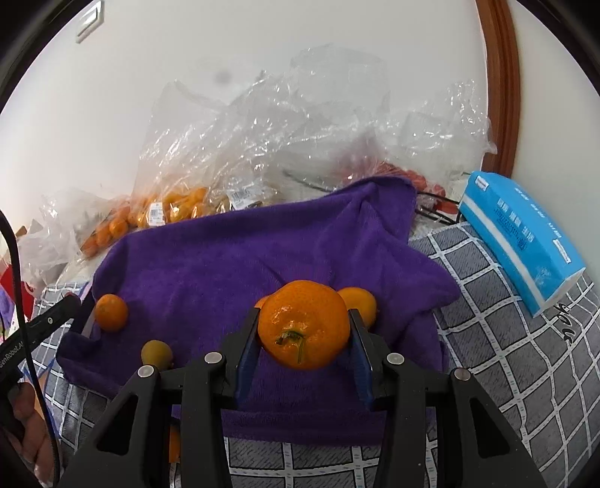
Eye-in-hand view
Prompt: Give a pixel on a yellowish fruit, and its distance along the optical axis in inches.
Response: (156,353), 5.4 inches

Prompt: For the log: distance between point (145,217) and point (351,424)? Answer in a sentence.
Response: The 3D distance between point (145,217) and point (351,424) comes to 15.8 inches.

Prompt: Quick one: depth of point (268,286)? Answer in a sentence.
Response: The estimated depth of point (268,286) from the camera is 7.8 inches.

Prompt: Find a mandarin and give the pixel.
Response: (304,325)

